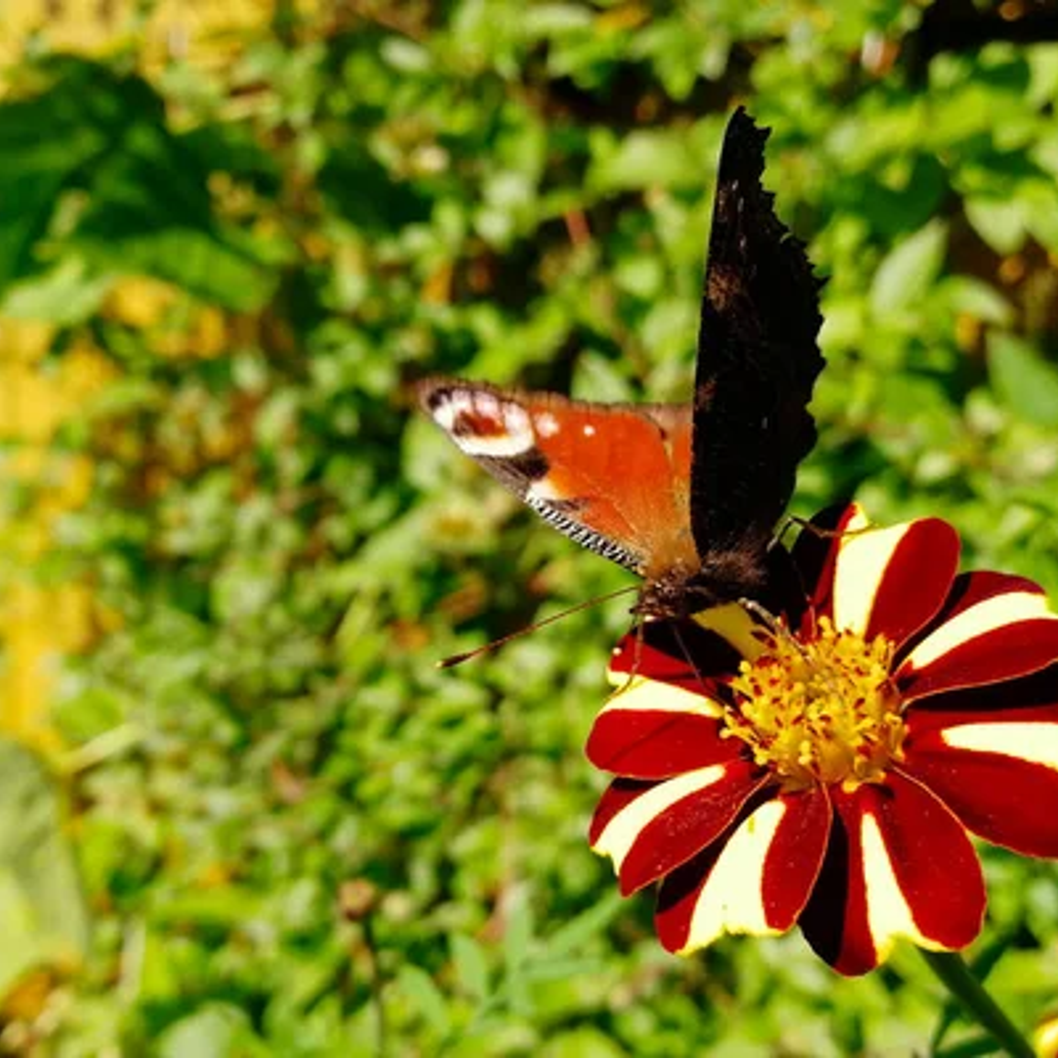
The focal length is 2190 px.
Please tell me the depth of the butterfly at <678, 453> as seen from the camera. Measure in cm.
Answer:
20.6
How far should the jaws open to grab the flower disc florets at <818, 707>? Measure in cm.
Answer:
1.4
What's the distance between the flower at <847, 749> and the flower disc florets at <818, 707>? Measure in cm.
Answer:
0.4
